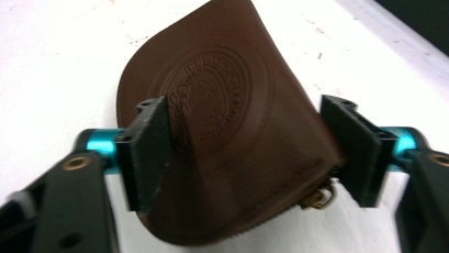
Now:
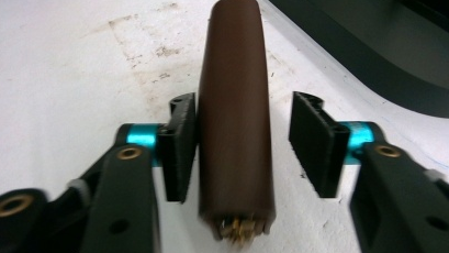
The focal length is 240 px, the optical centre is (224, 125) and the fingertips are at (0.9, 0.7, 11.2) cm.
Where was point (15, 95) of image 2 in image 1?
[1, 93]
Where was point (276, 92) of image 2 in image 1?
[324, 81]
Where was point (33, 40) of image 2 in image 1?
[23, 24]
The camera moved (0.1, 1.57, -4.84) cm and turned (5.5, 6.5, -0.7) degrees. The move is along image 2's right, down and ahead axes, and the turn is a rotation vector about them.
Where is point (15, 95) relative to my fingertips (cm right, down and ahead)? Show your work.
In image 1: (1, 93)
Lens distortion: small
Corrected for the turn = (1, 93) rotated by (-5.5, -6.5, 0.7) degrees = (-53, 111)
Shift in x = -53 - 15 = -68 px
Pixels from centre = -53 - 224 = -277 px
Depth = (focal length × move right - pixels from centre × move ahead) / shift = (240 × 0.1 - (-277) × (-4.84)) / (-68) = (24 - 1340.68) / (-68) = -1316.68 / (-68) = 19.4 cm
Right of the camera ≈ -17.1 cm
Down from the camera ≈ -2.4 cm
From the fingertips = (right, down, depth) - fingertips = (-17.1, -2.4, 19.4) - (0.9, 0.7, 11.2) = (-18.0, -3.1, 8.2) cm
Would the fingertips close on that exact spot? no
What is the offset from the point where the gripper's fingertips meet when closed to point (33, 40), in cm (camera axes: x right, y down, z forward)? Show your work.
In image 1: (23, 24)
Lens distortion: small
Corrected for the turn = (23, 24) rotated by (-5.5, -6.5, 0.7) degrees = (-18, 38)
Shift in x = -18 - 33 = -51 px
Pixels from centre = -18 - 224 = -242 px
Depth = (focal length × move right - pixels from centre × move ahead) / shift = (240 × 0.1 - (-242) × (-4.84)) / (-51) = (24 - 1171.28) / (-51) = -1147.28 / (-51) = 22.5 cm
Right of the camera ≈ -18.2 cm
Down from the camera ≈ -8.1 cm
From the fingertips = (right, down, depth) - fingertips = (-18.2, -8.1, 22.5) - (0.9, 0.7, 11.2) = (-19.1, -8.8, 11.3) cm
Would the fingertips close on that exact spot? no
